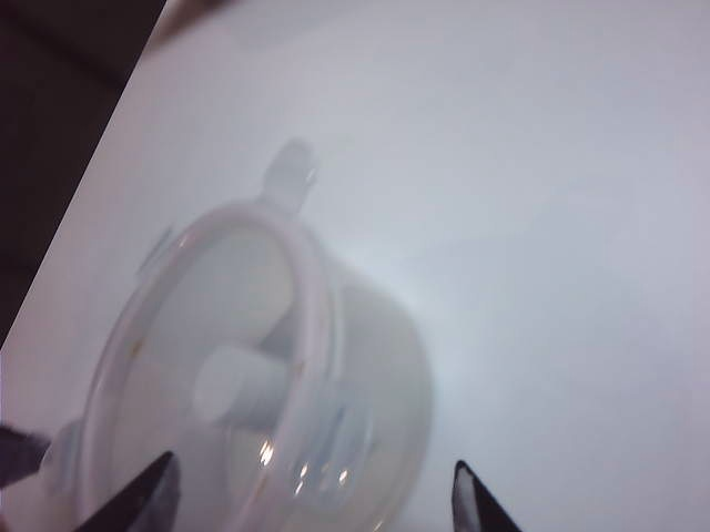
> In terms of depth, which comes first from the camera: the point at (x=50, y=297) or the point at (x=485, y=93)?
In this photo, of the point at (x=50, y=297) and the point at (x=485, y=93), the one closer to the camera is the point at (x=485, y=93).
> With the point at (x=353, y=67) as zero, what's the depth of the point at (x=73, y=420) (inches)?
Relative to the camera, the point at (x=73, y=420) is deeper than the point at (x=353, y=67) by 3.7 inches.
> Find which of the point at (x=402, y=39) and the point at (x=539, y=330) lies farther from the camera.
Between the point at (x=402, y=39) and the point at (x=539, y=330), the one lying at greater depth is the point at (x=402, y=39).
> Camera distance of the point at (x=39, y=67) (inches)?
The scene depth at the point at (x=39, y=67) is 30.3 inches.
